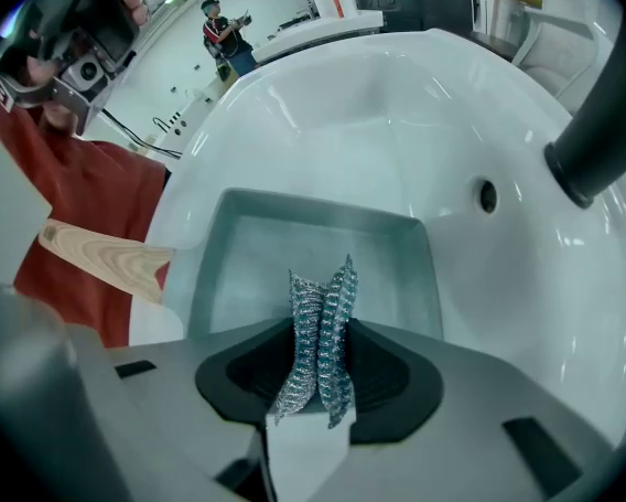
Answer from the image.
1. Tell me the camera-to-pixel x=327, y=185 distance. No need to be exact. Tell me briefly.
The camera sees pixel x=327, y=185 at a depth of 21 cm.
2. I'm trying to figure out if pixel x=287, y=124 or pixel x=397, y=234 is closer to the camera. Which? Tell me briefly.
In the depth comparison of pixel x=287, y=124 and pixel x=397, y=234, the closer one is pixel x=397, y=234.
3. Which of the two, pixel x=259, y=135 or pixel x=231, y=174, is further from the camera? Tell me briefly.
Of the pair pixel x=259, y=135 and pixel x=231, y=174, the one farther out is pixel x=259, y=135.
